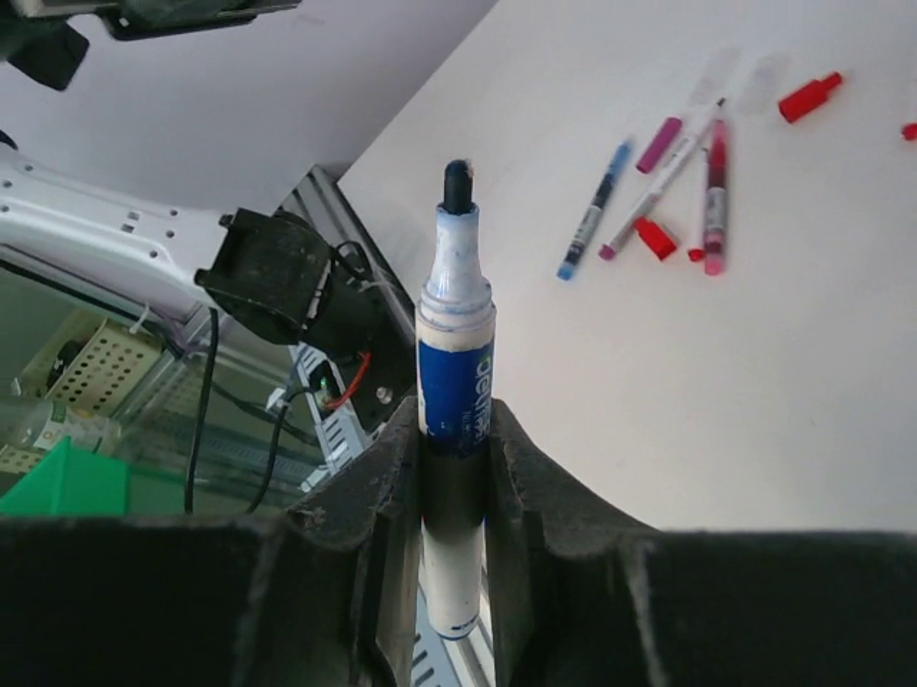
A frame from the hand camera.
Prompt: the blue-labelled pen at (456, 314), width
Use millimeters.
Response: Close to 14 mm.

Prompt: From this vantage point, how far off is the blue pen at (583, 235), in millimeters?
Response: Close to 401 mm.

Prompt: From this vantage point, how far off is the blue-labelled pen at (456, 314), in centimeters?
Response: 9.8 cm or so.

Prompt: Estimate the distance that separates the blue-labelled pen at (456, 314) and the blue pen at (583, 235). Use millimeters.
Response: Just about 323 mm.

